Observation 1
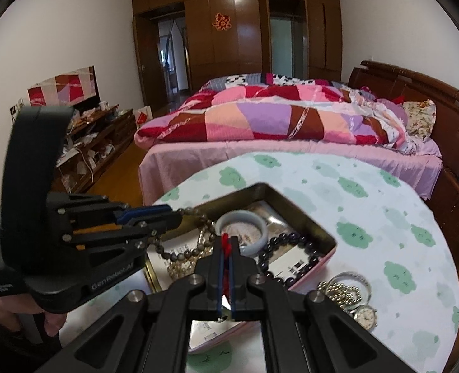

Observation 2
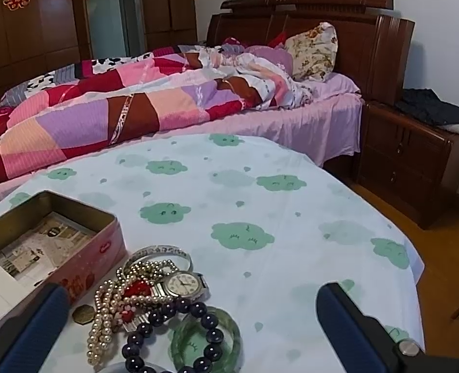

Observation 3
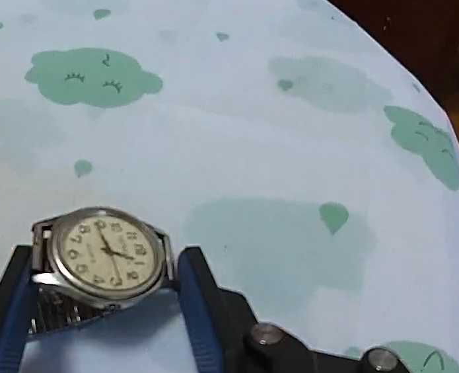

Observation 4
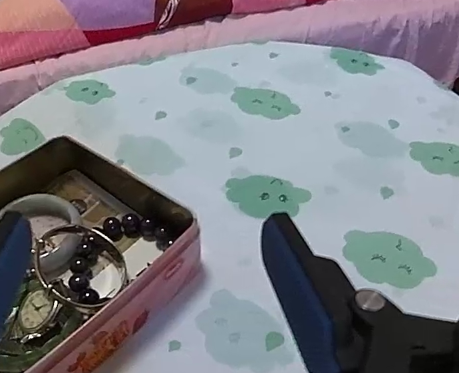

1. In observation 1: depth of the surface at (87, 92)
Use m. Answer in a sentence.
The z-distance from the camera to the surface at (87, 92) is 1.44 m.
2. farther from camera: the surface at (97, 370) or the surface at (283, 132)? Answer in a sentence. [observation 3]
Seen from the camera, of the surface at (97, 370) and the surface at (283, 132) the further one is the surface at (283, 132).
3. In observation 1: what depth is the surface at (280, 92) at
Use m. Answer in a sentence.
In camera coordinates, the surface at (280, 92) has a depth of 1.02 m.
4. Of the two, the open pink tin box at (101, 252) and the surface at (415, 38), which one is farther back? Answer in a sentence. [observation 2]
Between the open pink tin box at (101, 252) and the surface at (415, 38), the more distant from the lens is the surface at (415, 38).
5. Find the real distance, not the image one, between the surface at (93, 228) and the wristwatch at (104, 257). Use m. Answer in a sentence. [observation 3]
Between the surface at (93, 228) and the wristwatch at (104, 257), the distance is 0.01 m.
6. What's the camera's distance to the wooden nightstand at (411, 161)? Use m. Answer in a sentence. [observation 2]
The z-distance from the camera to the wooden nightstand at (411, 161) is 1.21 m.
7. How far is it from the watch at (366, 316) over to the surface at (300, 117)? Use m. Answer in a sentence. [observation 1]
The distance separating the watch at (366, 316) and the surface at (300, 117) is roughly 0.85 m.
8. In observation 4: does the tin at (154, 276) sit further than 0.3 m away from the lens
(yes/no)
No
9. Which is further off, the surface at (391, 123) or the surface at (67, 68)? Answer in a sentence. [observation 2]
Between the surface at (391, 123) and the surface at (67, 68), the one lying at greater depth is the surface at (67, 68).
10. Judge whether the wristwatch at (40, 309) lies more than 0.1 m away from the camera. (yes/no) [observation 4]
Yes
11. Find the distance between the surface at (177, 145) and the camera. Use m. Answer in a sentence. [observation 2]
From the look of it, the surface at (177, 145) is 0.54 m from the camera.
